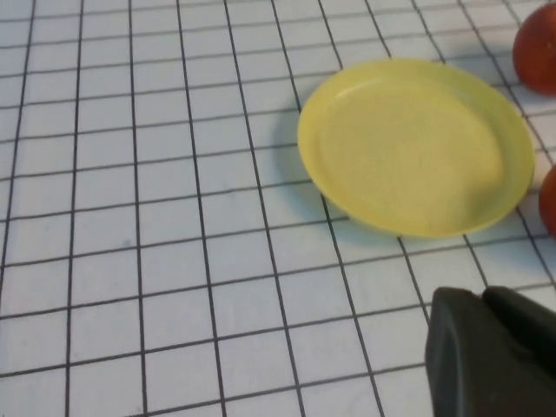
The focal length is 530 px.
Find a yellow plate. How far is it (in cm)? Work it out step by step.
Pixel: (415, 143)
Edges: (298, 140), (534, 155)
Span in pixels = √((534 - 298)² + (155 - 140)²) = 236 px
Physical span ≈ 18.6 cm
Depth = focal length × physical span / span in pixels = 530 × 18.6 / 236 = 41.8 cm
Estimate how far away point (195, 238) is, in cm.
39.6
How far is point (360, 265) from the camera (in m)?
0.385
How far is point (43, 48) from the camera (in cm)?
50.8
